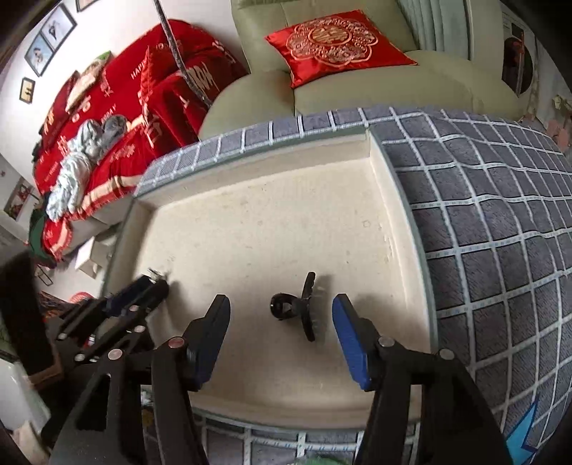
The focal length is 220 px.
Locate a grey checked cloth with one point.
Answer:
(501, 233)

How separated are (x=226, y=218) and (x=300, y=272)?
93mm

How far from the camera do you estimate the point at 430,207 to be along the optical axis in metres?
0.148

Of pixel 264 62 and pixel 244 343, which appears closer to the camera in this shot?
pixel 244 343

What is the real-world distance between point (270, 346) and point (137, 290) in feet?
0.443

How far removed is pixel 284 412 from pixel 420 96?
0.610 m

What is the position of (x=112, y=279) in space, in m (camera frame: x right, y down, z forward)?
(-0.196, 0.041, 0.200)

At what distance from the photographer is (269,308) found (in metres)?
0.154

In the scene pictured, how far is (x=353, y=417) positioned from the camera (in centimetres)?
9.3

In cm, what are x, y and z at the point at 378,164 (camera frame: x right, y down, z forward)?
(8.2, -6.6, 16.1)

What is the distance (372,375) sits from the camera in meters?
0.063

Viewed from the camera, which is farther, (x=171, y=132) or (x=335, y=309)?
(x=171, y=132)

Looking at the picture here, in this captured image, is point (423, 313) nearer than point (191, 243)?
Yes

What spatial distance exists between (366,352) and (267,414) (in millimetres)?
88

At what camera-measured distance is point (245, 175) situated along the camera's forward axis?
215 mm

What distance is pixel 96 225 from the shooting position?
1.077 meters

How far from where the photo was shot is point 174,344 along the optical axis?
0.072 metres

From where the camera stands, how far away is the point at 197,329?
84 millimetres
